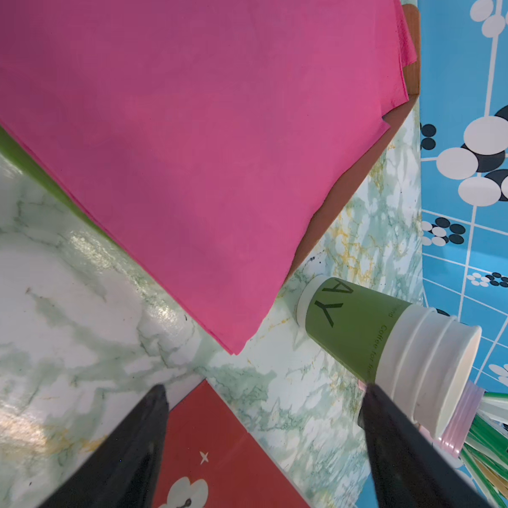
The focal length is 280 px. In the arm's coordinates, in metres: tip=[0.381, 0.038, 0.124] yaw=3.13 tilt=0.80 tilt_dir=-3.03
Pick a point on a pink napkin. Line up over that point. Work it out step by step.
Pink napkin: pixel (197, 115)
Where the gripper would land: (125, 278)
Error right in the image ≈ 0.018 m
Error up in the image ≈ 0.083 m
Image right, in the arm's axes = (cos(yaw), sin(yaw)) = (cos(3.13), sin(3.13)) = (-1.000, 0.012)
Image up, in the arm's axes = (-sin(yaw), cos(yaw)) = (-0.012, -1.000)
Move = error right · image right + error up · image up = 0.018 · (-1.000, 0.012) + 0.083 · (-0.012, -1.000) = (-0.019, -0.083) m
Target = tip + move = (0.381, 0.038) + (-0.019, -0.083) = (0.362, -0.045) m
Length of the move = √((-0.019)² + (-0.083)²) = 0.085 m
Lined up before the move (within 0.02 m)? 0.085 ≥ 0.02, so no
